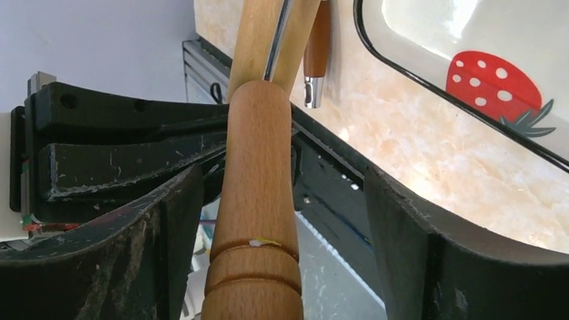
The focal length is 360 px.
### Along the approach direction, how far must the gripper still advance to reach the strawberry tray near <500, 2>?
128 mm

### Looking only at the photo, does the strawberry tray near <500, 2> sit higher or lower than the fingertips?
higher

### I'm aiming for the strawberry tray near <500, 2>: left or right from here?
right

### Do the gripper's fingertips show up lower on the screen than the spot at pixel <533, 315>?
no

